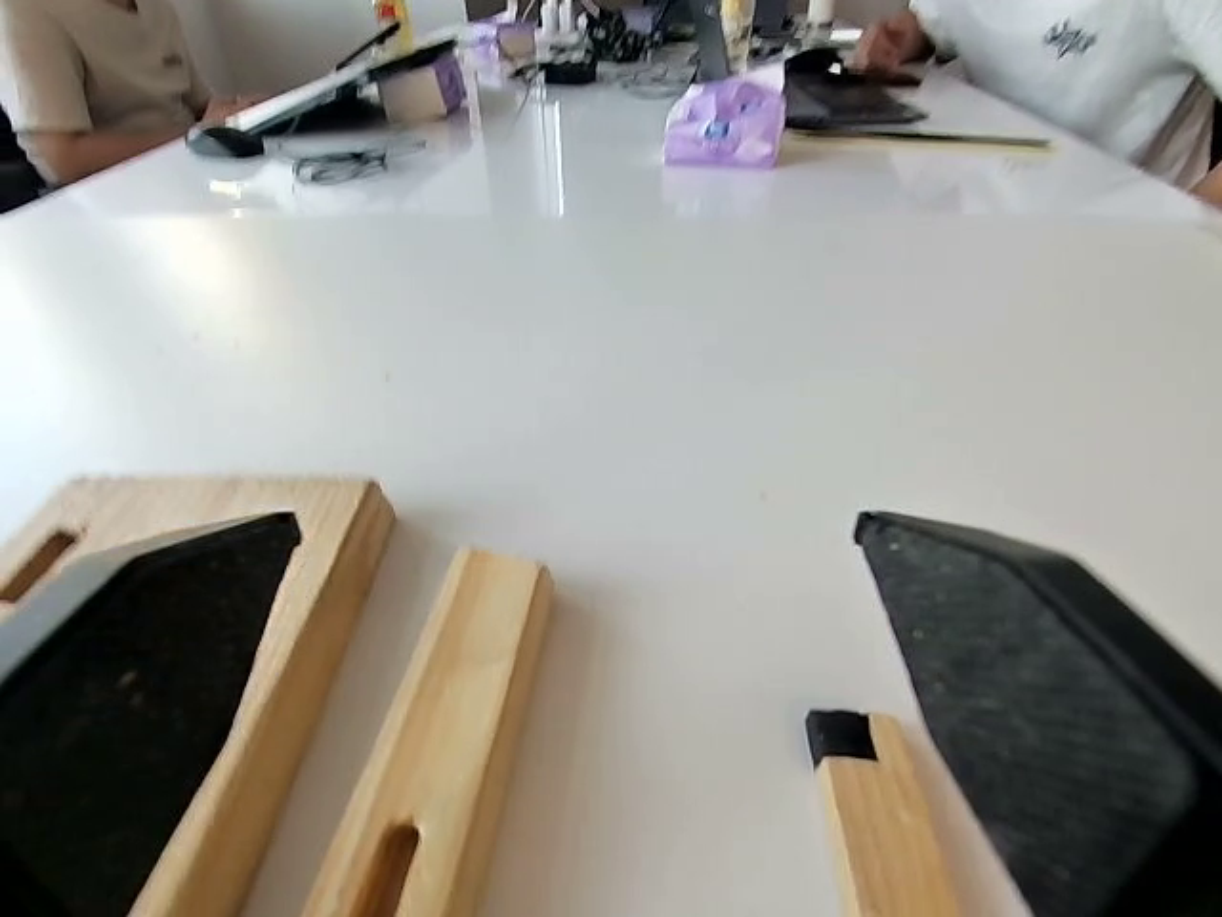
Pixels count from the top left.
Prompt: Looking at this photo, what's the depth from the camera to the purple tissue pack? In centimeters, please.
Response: 57.3 cm

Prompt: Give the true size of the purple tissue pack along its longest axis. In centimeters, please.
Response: 11.6 cm

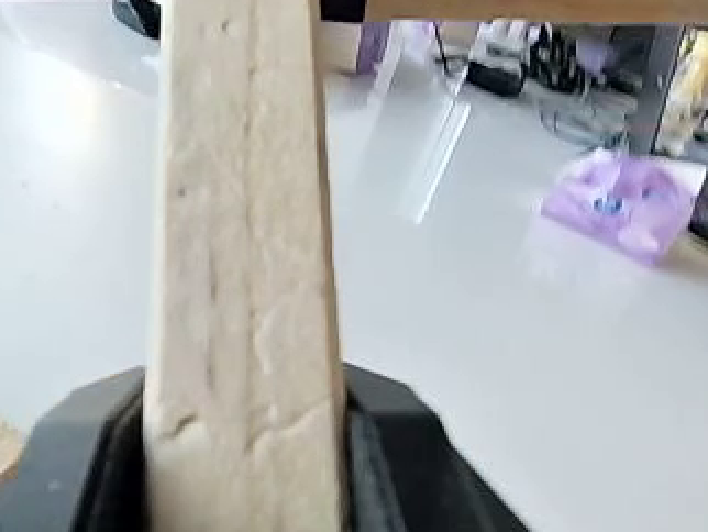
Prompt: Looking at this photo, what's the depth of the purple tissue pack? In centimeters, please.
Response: 62.3 cm

